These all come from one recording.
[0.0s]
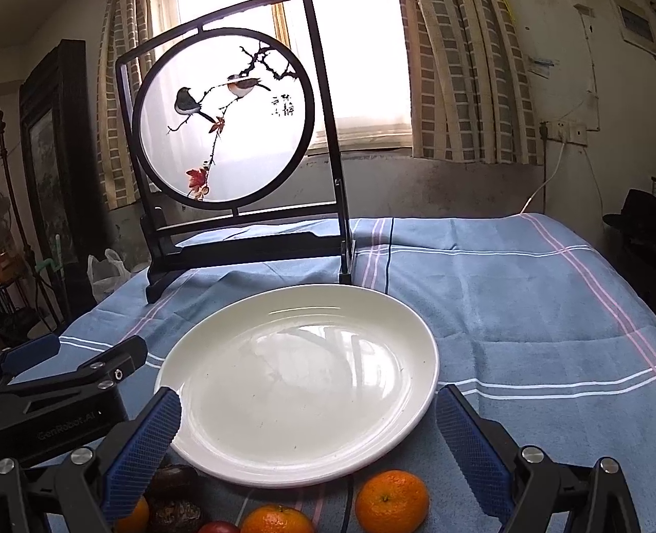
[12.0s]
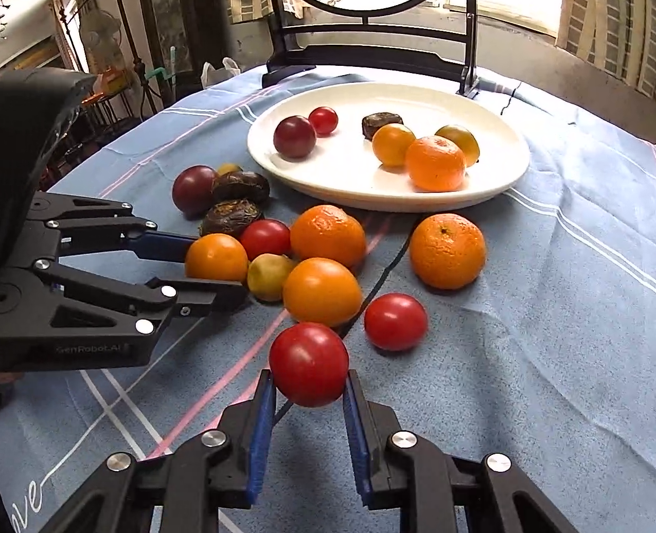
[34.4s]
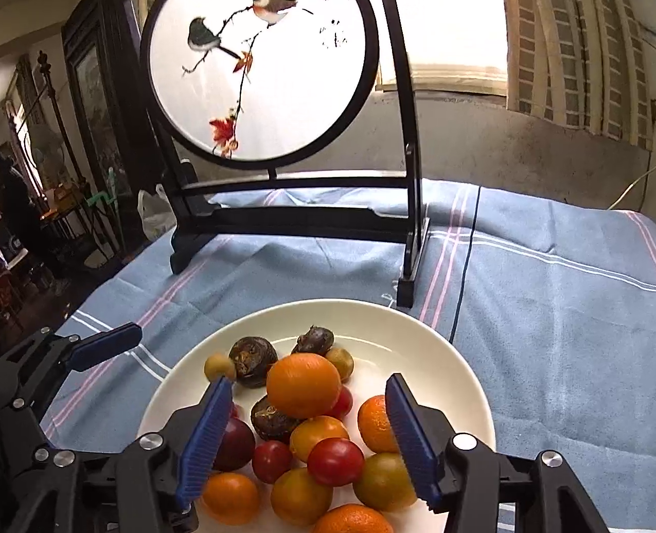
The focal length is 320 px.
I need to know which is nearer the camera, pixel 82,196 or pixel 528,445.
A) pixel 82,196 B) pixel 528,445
B

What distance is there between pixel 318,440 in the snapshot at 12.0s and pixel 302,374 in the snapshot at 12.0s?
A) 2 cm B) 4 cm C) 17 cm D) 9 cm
B

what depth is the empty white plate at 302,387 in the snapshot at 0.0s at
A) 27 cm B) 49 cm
A

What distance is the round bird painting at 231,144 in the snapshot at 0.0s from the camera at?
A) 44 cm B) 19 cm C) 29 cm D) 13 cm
A

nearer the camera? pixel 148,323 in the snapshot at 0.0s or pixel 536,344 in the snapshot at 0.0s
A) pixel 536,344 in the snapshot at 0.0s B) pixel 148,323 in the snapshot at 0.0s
A

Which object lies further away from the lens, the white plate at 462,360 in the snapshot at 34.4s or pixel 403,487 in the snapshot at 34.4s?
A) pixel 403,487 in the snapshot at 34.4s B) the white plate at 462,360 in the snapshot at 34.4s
B

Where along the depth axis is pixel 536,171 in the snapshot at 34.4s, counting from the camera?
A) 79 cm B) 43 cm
A

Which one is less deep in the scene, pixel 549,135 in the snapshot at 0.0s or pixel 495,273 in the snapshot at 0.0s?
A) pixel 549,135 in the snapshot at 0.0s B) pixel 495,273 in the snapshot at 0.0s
B

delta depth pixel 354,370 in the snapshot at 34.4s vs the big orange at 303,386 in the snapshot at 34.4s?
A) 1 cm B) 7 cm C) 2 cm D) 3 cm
B

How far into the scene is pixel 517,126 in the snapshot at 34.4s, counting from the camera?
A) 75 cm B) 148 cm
A

